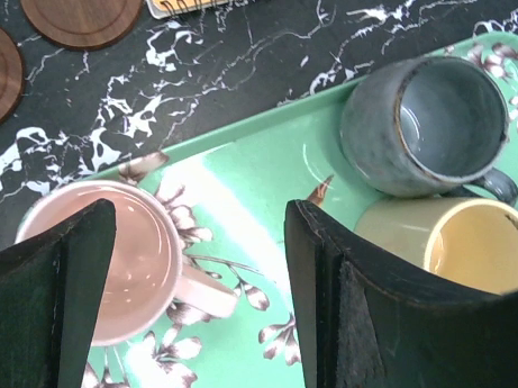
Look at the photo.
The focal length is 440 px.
Q1. Suppose the image is mirrored so that its left and right trade places. Is the off-white cup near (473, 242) then on the right or left side?
A1. left

Q2. If the goal is to get the grey mug nearer the photo's vertical midline, should I tap its right or left side?
A2. right

Q3. Scanning the photo from top to bottom, which of the grey mug or the off-white cup would you reach last?
A3. the off-white cup

Q4. To slide the off-white cup toward the centre of the photo, which side of it should I push, left or right?
A4. right

Q5. From the camera's view, if the gripper moved a little leftward, would the space between it and the grey mug get smaller or larger?
A5. larger

Q6. If this picture were rotated 90 degrees clockwise, which of the off-white cup or the grey mug would be further left?
A6. the off-white cup

